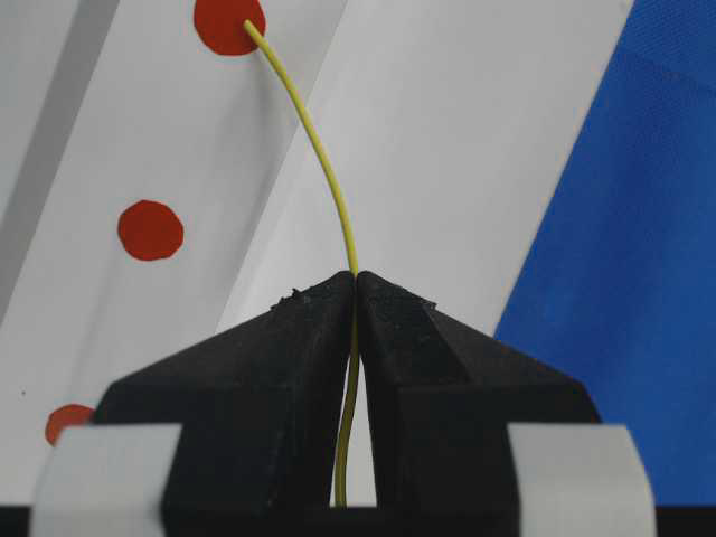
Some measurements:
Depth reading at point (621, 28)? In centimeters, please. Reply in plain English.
Looking through the camera, point (621, 28) is about 21.8 cm away.
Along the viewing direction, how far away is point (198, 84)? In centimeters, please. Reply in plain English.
The range from the camera to point (198, 84) is 18.7 cm.
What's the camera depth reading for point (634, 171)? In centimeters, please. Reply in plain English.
The image puts point (634, 171) at a depth of 23.7 cm.
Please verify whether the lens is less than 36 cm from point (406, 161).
Yep.
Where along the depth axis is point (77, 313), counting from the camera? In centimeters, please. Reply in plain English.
From the viewpoint of this photo, point (77, 313) is 19.3 cm away.
